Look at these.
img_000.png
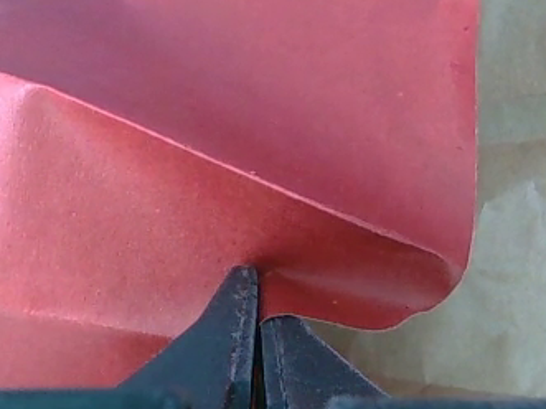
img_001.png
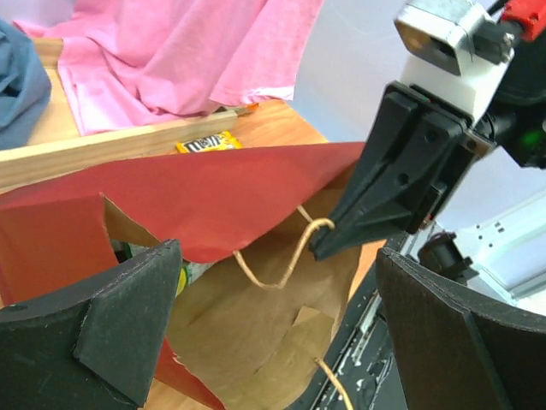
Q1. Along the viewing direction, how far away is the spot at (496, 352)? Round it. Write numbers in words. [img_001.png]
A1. Six centimetres

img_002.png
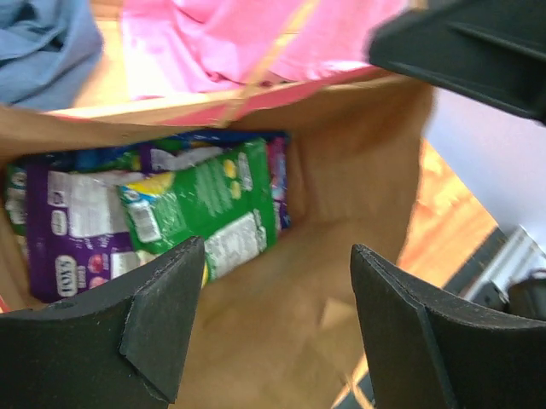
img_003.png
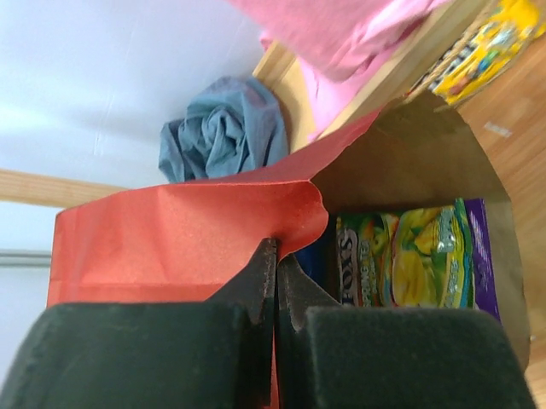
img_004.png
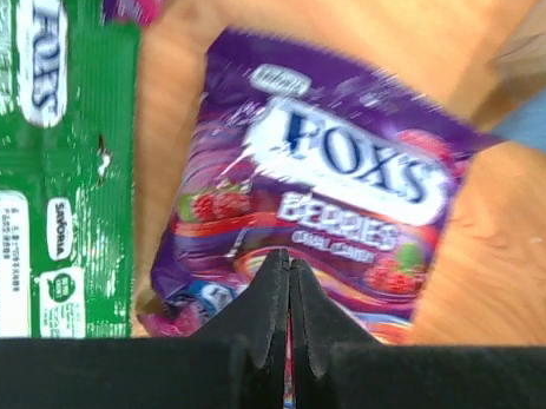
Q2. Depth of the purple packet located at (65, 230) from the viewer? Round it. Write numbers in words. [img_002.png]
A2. Twenty-eight centimetres

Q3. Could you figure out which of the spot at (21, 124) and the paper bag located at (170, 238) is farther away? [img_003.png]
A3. The spot at (21, 124)

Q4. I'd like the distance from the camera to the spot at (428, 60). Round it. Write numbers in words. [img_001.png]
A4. Twenty-one centimetres

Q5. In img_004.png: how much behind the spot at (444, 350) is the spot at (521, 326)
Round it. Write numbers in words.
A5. Twenty-three centimetres

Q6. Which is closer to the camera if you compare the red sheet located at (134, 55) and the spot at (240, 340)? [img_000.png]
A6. The spot at (240, 340)

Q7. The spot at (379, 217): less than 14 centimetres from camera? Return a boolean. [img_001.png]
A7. False

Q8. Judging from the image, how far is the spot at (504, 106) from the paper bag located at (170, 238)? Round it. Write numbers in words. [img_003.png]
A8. Thirty-two centimetres

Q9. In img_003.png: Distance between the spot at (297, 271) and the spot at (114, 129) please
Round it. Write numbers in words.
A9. Sixty-two centimetres

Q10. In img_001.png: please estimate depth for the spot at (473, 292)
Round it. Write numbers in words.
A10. Nine centimetres

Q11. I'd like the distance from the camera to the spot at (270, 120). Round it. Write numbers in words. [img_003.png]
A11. Fifty centimetres

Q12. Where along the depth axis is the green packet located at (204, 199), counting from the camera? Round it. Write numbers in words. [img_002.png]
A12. Thirty-three centimetres

